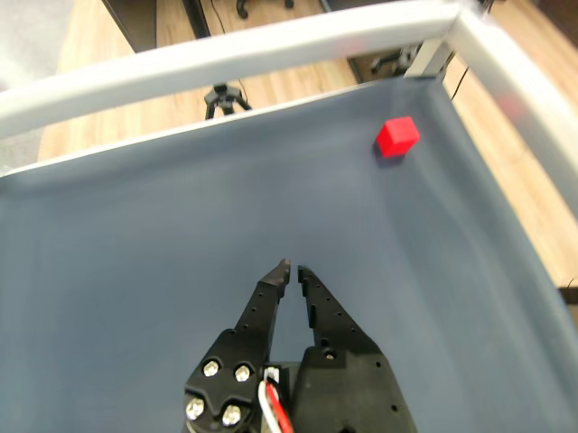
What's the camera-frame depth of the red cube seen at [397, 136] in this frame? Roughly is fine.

~25 cm

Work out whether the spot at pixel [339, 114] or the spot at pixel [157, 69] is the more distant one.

the spot at pixel [339, 114]

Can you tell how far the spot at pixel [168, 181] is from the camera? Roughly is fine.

~27 cm

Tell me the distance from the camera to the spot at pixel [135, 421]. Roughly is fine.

~20 cm

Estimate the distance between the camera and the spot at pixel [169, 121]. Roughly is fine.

~108 cm

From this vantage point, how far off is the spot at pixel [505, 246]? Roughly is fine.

~24 cm

